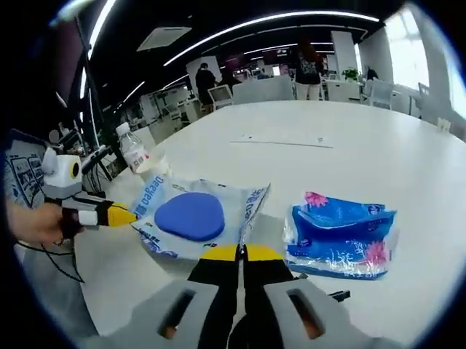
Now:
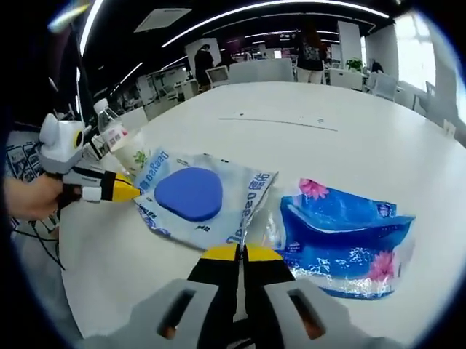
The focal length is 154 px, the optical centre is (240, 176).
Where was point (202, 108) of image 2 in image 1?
[212, 131]
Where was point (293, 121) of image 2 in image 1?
[296, 141]
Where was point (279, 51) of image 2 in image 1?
[277, 67]
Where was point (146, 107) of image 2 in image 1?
[150, 126]
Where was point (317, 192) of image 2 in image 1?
[318, 201]
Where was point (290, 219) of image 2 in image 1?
[299, 222]
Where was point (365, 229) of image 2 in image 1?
[356, 224]
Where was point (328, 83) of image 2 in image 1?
[326, 96]
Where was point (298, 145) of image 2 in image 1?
[302, 163]
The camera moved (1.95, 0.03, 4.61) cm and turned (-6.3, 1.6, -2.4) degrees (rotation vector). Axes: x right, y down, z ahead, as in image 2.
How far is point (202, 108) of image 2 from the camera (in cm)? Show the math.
Match in image 1: (212, 131)
Lens distortion: too large to triangulate
Depth by eye ≈ 52.5 cm
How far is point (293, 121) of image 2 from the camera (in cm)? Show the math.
Match in image 1: (296, 141)
Lens distortion: too large to triangulate
Depth by eye ≈ 30.8 cm
